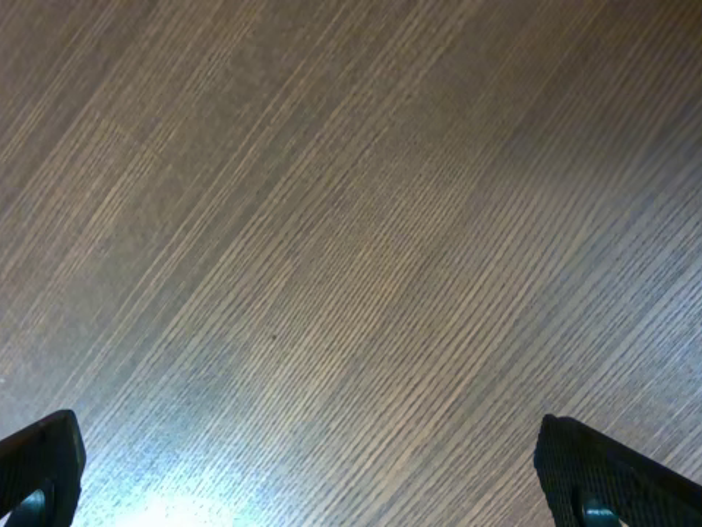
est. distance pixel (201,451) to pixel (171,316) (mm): 72
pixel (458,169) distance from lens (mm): 231
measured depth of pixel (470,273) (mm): 229
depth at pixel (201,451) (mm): 241
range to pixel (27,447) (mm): 73
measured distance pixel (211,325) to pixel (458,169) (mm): 147
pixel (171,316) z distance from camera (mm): 246
